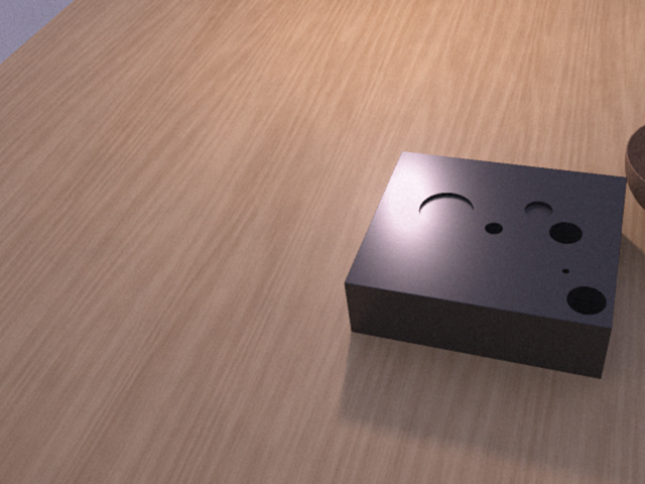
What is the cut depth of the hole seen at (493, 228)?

Roughly 1.1 cm

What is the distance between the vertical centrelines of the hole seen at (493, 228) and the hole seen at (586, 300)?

Roughly 10.9 cm

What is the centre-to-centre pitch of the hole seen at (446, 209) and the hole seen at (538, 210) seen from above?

Roughly 8.2 cm

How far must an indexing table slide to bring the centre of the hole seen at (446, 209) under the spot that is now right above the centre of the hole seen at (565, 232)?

Roughly 10.8 cm

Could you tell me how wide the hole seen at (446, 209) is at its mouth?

Roughly 5.0 cm

